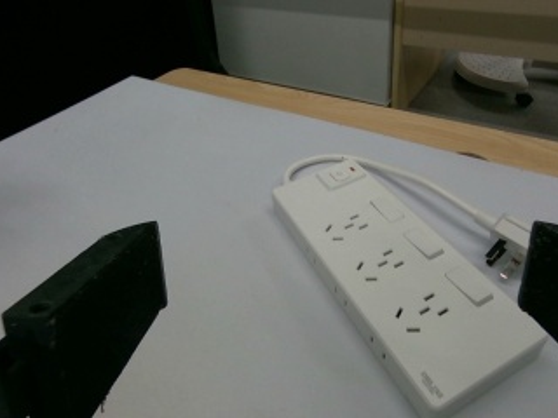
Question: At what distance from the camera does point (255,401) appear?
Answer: 22.8 cm

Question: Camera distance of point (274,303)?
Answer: 27.9 cm

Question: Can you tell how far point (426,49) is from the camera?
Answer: 162.6 cm

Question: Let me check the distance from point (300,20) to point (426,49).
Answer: 57.0 cm

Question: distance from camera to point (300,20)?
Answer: 155.8 cm

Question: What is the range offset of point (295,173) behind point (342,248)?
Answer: 11.4 cm

